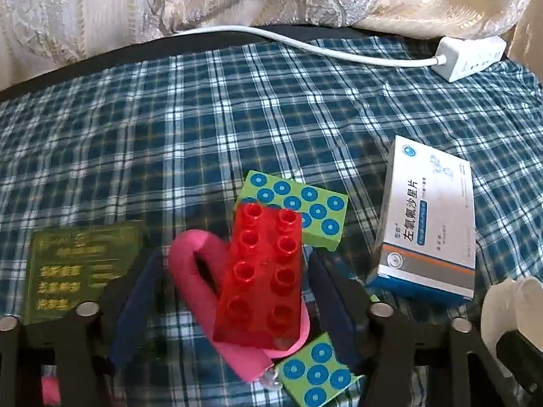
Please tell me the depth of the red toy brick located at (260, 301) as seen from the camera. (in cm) Around 10.0 cm
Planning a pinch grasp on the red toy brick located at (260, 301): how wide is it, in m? Around 0.029 m
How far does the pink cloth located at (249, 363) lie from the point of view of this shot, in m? Around 0.102 m
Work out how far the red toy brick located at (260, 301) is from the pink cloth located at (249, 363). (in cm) Around 3.1 cm
